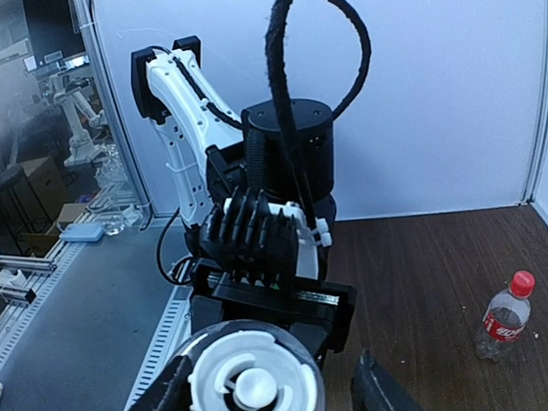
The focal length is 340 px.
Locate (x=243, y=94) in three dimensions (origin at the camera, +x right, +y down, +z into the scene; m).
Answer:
(-0.064, -0.229, 0.672)

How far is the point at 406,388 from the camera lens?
1.331ft

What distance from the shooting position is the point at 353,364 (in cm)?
45.7

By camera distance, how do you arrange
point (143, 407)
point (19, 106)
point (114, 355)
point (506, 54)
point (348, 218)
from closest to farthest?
point (143, 407)
point (114, 355)
point (506, 54)
point (348, 218)
point (19, 106)

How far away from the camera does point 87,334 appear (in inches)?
21.96

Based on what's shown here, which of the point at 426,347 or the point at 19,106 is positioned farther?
the point at 19,106

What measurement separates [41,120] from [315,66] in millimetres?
3714

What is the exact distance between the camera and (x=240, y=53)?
0.62m

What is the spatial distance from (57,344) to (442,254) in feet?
2.57

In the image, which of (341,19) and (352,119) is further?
(352,119)

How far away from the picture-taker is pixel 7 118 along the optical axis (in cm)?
265.5

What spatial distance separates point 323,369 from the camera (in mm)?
461

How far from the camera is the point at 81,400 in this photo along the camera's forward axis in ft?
1.43

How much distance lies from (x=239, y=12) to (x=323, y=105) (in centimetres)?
47.6

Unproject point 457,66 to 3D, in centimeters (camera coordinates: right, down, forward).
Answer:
(37.8, -28.2, 58.4)

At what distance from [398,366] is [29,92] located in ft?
13.50

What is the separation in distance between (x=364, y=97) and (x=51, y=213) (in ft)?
8.81

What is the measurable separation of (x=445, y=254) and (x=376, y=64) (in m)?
0.40

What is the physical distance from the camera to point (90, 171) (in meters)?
1.25

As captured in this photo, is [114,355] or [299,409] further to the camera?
[114,355]

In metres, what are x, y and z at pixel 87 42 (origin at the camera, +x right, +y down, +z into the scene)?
(-0.417, -0.362, 0.616)

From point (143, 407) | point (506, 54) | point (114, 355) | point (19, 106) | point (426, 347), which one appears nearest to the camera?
point (143, 407)

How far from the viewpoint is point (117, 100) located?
70.4 centimetres
